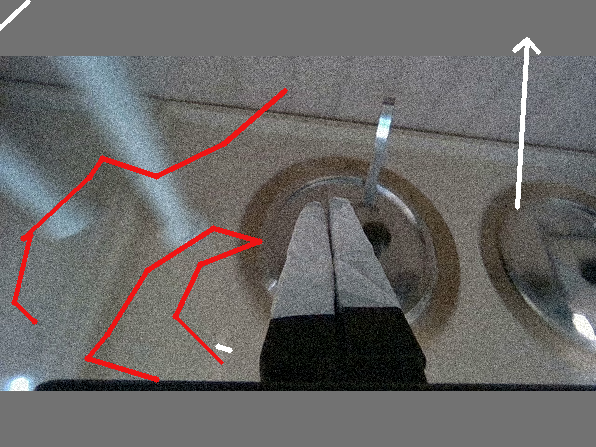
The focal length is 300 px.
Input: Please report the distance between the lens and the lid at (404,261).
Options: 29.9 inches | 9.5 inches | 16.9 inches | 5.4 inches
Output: 16.9 inches
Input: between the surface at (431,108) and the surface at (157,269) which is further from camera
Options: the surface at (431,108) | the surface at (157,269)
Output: the surface at (431,108)
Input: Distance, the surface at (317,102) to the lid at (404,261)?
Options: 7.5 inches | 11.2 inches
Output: 11.2 inches
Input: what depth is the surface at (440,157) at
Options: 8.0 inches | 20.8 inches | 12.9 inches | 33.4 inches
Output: 20.8 inches
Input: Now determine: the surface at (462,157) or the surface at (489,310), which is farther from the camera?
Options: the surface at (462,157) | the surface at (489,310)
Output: the surface at (462,157)
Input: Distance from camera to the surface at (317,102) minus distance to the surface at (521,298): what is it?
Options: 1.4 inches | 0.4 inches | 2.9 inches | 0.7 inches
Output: 2.9 inches
